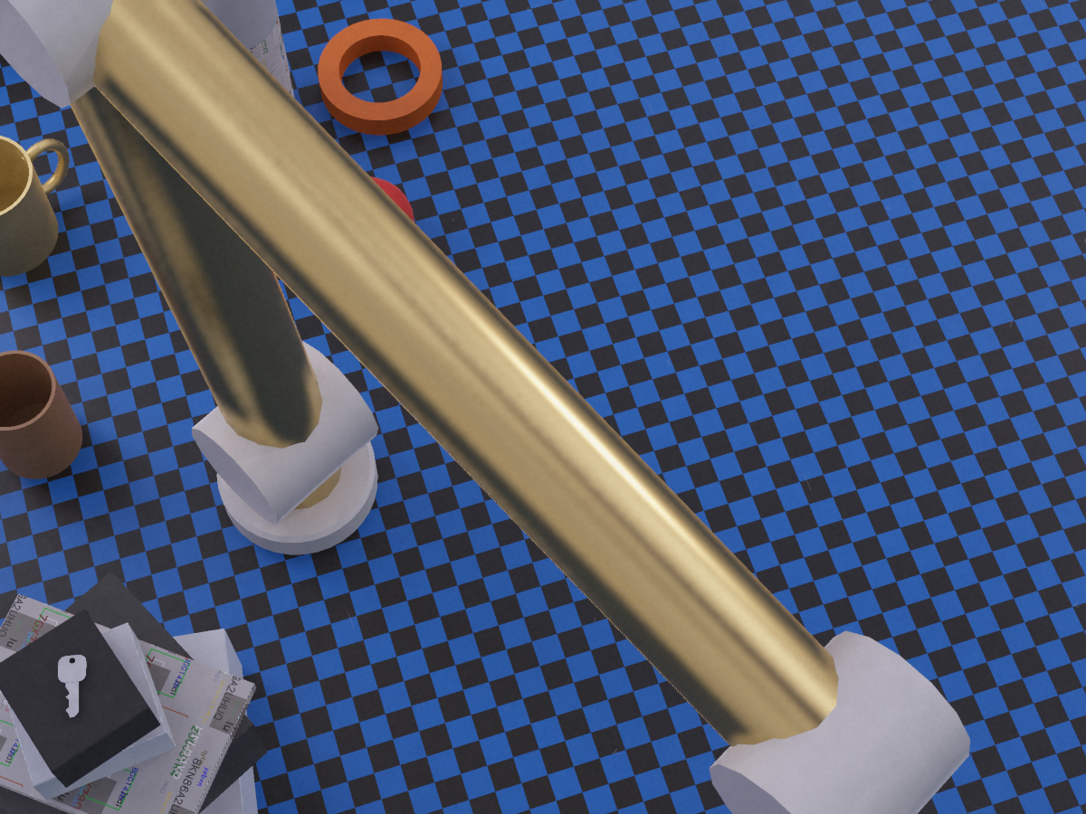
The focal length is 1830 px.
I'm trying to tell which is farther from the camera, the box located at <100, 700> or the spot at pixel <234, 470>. The spot at pixel <234, 470>.
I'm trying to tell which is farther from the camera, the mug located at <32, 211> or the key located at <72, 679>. The mug.
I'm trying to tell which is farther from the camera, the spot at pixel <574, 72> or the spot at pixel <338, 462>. The spot at pixel <574, 72>.
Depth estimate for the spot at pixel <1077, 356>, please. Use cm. 160 cm.
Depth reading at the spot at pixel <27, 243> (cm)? 160 cm.
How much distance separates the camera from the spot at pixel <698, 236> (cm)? 165 cm.
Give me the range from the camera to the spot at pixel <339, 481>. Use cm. 151 cm.
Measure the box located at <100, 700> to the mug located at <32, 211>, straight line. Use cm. 55 cm.
